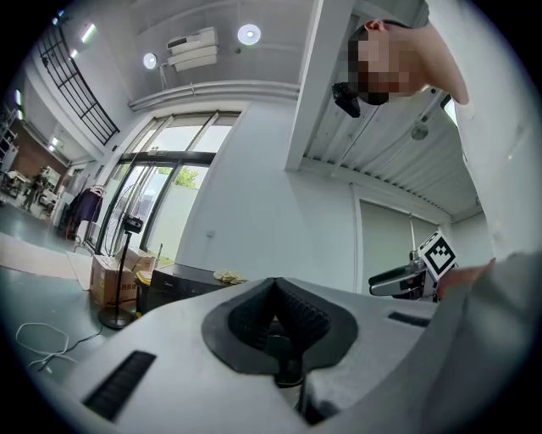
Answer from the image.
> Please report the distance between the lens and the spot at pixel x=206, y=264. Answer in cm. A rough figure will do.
Its depth is about 139 centimetres.
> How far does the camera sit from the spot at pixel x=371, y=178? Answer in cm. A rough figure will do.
Maybe 198 centimetres.
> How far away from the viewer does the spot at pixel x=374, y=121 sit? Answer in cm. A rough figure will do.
Maybe 114 centimetres.
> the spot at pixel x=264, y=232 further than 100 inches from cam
no
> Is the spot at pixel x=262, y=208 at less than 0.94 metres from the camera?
no
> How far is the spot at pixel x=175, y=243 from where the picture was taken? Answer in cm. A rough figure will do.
The spot at pixel x=175, y=243 sits about 176 centimetres away.
